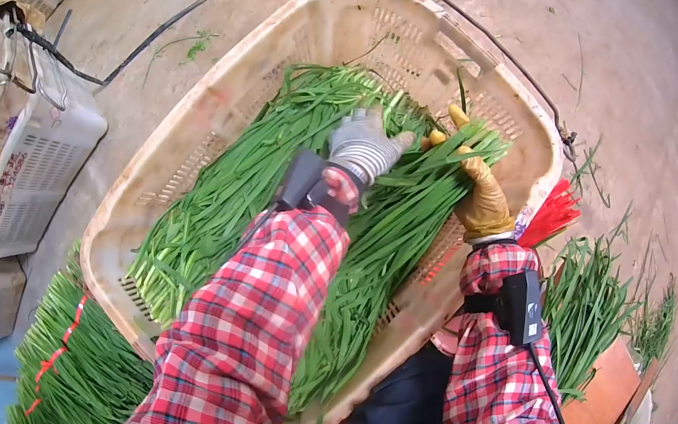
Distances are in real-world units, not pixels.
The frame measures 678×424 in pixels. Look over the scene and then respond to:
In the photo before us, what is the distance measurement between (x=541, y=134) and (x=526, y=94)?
0.212 ft

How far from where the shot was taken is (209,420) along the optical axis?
0.160 metres

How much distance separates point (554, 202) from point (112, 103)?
3.706ft

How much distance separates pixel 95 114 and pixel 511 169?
99.6 centimetres

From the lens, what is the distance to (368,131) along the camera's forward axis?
0.393 metres

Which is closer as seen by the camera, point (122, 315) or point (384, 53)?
point (122, 315)

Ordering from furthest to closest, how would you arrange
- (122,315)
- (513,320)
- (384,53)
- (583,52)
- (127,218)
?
1. (583,52)
2. (384,53)
3. (127,218)
4. (122,315)
5. (513,320)

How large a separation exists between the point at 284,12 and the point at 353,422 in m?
0.568

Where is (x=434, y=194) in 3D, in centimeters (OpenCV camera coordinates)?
(11.3, -2.2, 35.3)

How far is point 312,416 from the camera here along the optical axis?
0.367 metres

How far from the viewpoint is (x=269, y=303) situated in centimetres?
24.3

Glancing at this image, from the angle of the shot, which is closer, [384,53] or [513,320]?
[513,320]

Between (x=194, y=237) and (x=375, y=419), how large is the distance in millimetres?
332

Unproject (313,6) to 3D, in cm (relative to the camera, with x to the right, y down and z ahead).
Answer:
(-3.6, -31.1, 39.2)

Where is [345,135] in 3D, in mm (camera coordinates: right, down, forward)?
(9, -103, 408)

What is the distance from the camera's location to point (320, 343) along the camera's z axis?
40.3 cm

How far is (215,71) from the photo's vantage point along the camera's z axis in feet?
1.210

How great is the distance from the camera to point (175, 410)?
0.492ft

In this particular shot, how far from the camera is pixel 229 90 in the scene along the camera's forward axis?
418 mm

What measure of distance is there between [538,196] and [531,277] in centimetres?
17.7

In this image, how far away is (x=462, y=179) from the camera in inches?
13.15

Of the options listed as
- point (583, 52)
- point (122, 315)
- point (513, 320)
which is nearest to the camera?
point (513, 320)

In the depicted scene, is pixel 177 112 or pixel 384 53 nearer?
pixel 177 112
